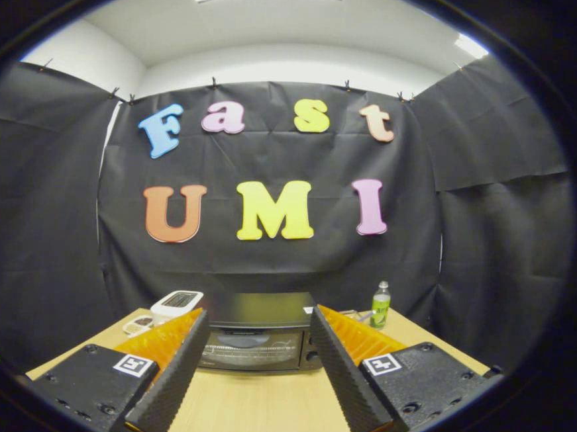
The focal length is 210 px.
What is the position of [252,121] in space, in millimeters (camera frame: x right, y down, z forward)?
(-175, -575, 1008)

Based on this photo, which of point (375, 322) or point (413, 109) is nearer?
point (375, 322)

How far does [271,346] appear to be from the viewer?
37.9 cm

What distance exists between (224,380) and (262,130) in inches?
46.14

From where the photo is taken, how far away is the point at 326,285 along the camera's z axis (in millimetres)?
929

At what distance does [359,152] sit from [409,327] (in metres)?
0.958

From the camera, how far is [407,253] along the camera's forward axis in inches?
38.09

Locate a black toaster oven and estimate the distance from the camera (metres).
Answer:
(256, 336), 0.378 metres

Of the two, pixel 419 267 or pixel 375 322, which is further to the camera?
pixel 419 267

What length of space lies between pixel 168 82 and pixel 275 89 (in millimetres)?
734

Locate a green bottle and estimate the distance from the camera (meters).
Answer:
(380, 305), 0.598 meters

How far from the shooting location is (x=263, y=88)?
1029mm

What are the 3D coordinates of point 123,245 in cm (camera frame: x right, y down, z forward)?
(-77.1, 15.3, 77.5)

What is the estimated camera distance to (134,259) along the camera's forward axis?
784 millimetres

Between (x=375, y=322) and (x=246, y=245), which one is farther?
(x=246, y=245)

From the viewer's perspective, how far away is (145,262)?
80.5 cm

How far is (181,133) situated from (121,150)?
0.365 metres

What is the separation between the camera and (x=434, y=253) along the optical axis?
961 mm

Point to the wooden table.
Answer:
(262, 403)

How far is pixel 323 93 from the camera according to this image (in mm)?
1082
